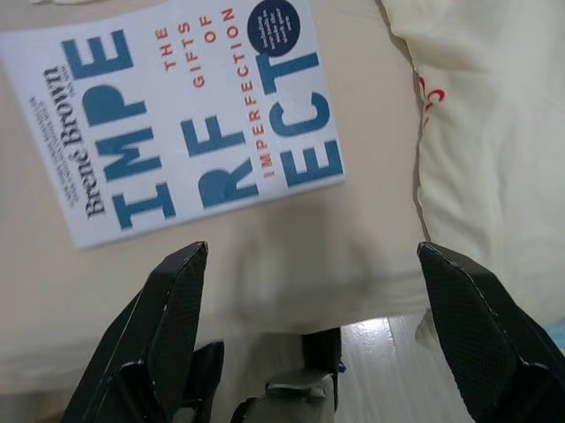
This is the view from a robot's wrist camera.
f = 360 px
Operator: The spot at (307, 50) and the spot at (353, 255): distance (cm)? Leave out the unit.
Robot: 16.6
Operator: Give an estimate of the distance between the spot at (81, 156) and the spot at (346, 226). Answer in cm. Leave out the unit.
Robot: 21.4
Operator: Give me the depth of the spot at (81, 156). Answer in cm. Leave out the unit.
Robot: 27.2
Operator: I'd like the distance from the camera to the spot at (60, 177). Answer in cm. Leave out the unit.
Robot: 27.6
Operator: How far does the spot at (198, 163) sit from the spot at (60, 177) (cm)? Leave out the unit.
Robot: 10.7
